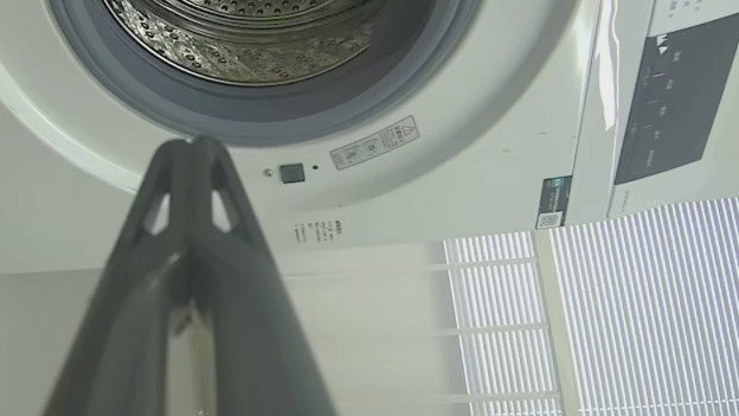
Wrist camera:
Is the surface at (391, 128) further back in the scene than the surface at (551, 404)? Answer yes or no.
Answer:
No
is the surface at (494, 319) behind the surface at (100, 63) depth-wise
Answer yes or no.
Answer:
Yes
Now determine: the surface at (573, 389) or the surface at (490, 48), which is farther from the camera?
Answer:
The surface at (573, 389)
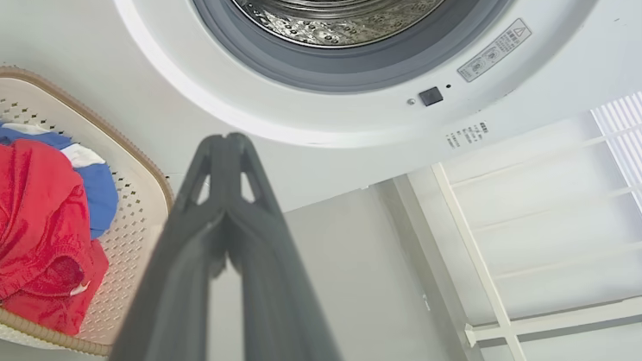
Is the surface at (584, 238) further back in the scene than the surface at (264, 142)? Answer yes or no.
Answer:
Yes
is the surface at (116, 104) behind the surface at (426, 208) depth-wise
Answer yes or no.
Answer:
No
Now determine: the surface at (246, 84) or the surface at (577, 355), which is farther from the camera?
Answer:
The surface at (577, 355)
